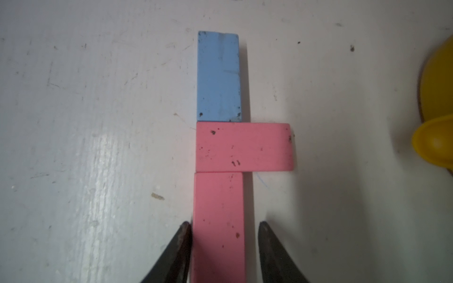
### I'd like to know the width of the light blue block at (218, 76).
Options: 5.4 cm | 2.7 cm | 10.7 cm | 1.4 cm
2.7 cm

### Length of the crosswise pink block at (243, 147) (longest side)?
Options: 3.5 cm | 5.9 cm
5.9 cm

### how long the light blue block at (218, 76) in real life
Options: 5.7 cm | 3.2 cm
5.7 cm

